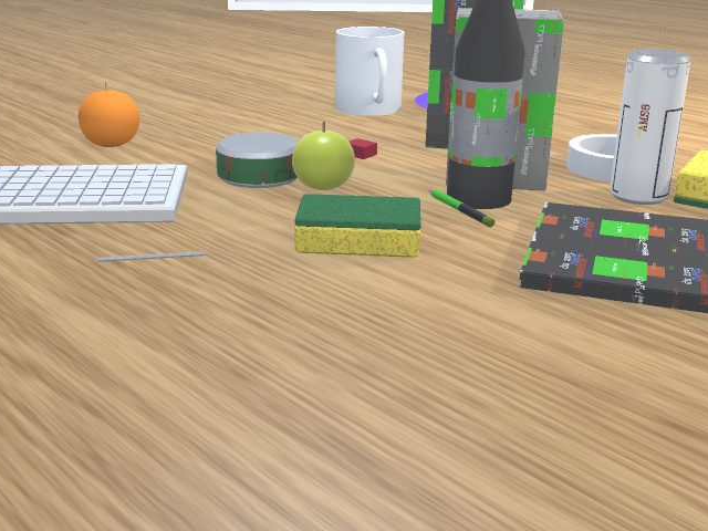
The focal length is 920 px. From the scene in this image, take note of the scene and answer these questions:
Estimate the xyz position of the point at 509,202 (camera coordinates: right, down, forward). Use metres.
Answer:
(0.143, -0.058, 0.852)

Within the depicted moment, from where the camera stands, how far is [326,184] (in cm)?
86.0

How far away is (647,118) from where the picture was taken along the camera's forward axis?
0.823 metres

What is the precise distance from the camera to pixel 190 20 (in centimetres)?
189.6

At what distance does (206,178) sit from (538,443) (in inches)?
20.25

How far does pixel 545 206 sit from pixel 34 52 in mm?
1064

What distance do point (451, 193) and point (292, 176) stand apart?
0.517 feet

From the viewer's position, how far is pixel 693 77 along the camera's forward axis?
1.399m

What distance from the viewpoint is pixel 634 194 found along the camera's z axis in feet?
2.793

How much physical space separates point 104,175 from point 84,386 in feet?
1.201

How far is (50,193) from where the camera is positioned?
0.807 m

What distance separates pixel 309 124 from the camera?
1.112 meters

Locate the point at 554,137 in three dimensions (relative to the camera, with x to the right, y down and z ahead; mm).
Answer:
(232, -148, 1071)

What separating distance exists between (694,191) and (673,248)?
152 millimetres

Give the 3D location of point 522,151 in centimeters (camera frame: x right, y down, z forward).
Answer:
(15.9, -10.8, 87.7)

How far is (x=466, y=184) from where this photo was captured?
0.833 m

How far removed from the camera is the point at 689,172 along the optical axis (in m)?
0.848
